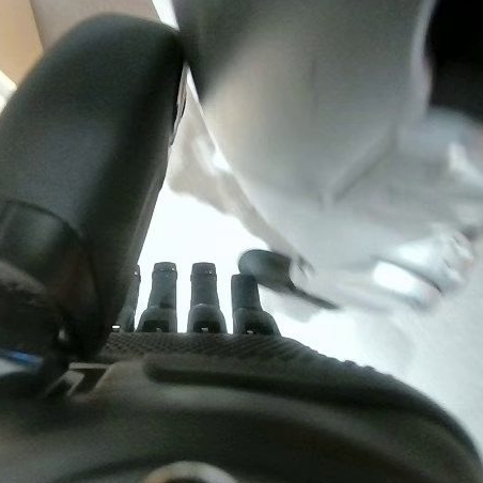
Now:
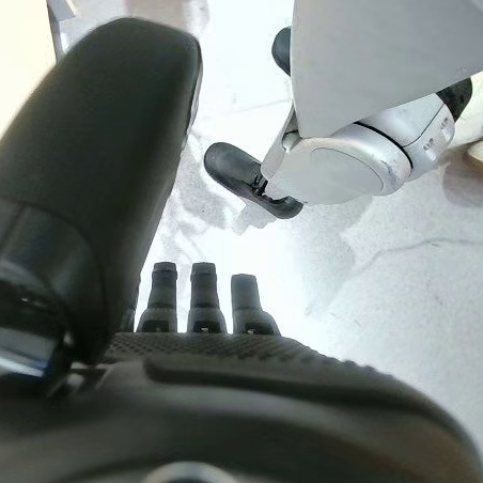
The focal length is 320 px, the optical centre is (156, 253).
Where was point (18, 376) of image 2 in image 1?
on the gripper
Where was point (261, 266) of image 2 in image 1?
hidden
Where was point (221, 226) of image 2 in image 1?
hidden
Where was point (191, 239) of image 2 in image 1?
hidden
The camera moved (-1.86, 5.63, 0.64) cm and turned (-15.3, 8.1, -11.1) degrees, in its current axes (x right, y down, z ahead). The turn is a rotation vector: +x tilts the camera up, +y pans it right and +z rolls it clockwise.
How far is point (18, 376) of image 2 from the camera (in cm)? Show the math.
Match in image 1: it moves with the camera, so can't triangulate
Depth by eye: about 5.5 cm
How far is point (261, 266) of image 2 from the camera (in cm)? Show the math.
Match in image 1: hidden, so can't triangulate
Depth by eye: about 64.7 cm
